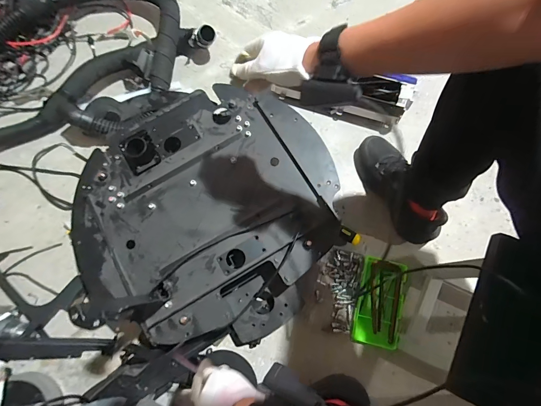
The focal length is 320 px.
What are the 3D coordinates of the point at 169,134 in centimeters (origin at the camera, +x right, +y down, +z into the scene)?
(-22.8, -15.5, 73.0)

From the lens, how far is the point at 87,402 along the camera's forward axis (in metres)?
0.61

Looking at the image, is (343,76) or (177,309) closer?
(343,76)

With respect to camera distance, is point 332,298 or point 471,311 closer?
point 471,311

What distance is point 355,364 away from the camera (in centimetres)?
70.0

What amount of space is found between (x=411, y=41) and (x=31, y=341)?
0.84 meters

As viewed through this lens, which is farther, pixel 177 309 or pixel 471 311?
pixel 177 309

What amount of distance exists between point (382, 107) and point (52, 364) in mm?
964

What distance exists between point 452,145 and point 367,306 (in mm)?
404

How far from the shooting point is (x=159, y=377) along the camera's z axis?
673 millimetres

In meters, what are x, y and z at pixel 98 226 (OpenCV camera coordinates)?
(-0.367, 0.050, 0.686)

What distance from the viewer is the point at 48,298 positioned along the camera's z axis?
0.73 m

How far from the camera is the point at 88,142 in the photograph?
84.0 cm

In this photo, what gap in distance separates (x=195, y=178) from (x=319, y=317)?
41.8cm

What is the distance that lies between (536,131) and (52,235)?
3.135ft

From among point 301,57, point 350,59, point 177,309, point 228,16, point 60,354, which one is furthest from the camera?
point 228,16

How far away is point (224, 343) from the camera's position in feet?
2.35

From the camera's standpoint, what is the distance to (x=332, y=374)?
2.258ft

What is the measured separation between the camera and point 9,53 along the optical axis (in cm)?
88.2

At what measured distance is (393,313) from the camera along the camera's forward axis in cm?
71.8

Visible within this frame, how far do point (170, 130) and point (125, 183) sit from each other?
0.15 metres

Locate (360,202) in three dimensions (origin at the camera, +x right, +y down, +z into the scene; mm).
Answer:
(224, -2, 802)

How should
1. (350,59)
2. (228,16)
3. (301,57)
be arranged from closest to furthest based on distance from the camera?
(350,59)
(301,57)
(228,16)
